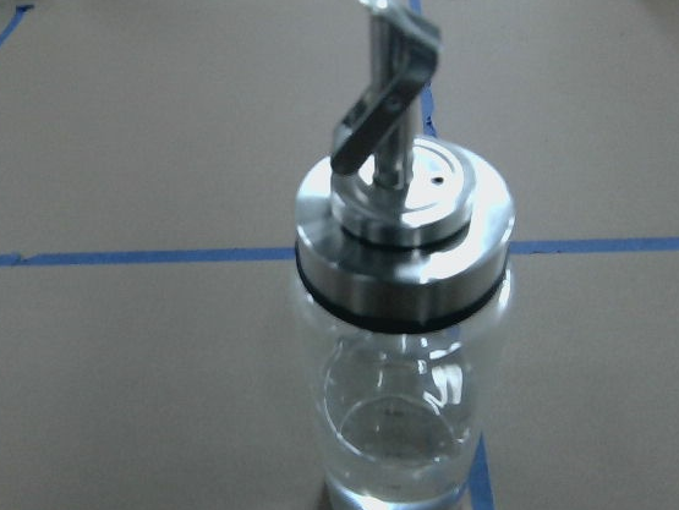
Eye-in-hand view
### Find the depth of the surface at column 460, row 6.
I'd say 54.6 cm.

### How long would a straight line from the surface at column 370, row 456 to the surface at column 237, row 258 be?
Looks like 19.5 cm.

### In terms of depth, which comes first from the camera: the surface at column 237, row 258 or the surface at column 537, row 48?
The closer one is the surface at column 237, row 258.

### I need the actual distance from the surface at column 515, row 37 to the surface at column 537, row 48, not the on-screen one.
roughly 2.5 cm

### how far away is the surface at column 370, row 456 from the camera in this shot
17.5 cm, roughly.

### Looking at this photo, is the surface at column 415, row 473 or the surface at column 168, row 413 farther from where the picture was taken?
My answer is the surface at column 168, row 413.

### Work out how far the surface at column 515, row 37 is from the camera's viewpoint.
Its depth is about 50.3 cm.

